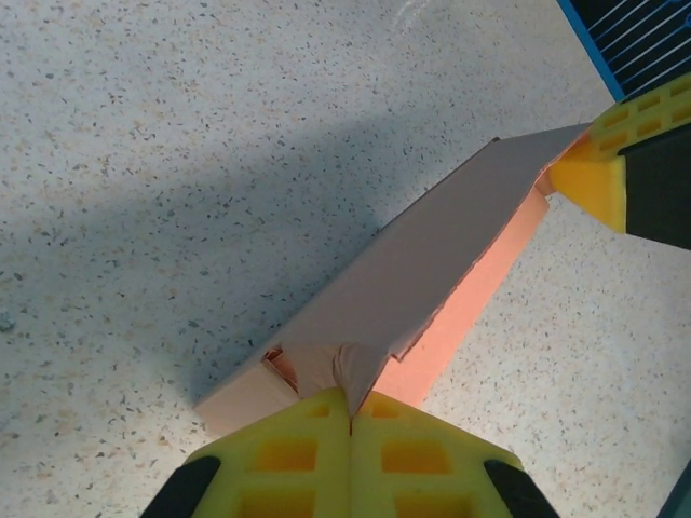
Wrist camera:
1. In 3D, how far are the fingertips from the paper box near x=356, y=372, in centimeters?
1.3 cm
